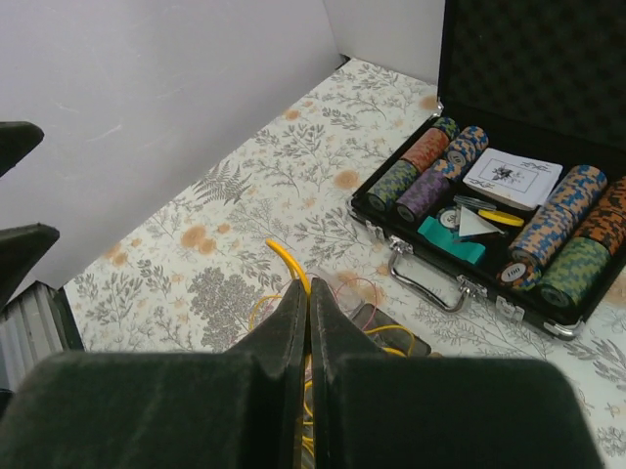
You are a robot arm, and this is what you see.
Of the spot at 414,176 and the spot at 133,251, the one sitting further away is the spot at 133,251.
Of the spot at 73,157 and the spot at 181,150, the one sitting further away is the spot at 181,150.
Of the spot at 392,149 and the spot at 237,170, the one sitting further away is the spot at 237,170.
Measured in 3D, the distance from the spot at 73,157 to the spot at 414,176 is 53.5 cm.
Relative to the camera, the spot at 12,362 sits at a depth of 59.8 cm.
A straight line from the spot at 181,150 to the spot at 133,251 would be 20.9 cm long.
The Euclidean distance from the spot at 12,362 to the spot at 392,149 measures 68.7 cm.
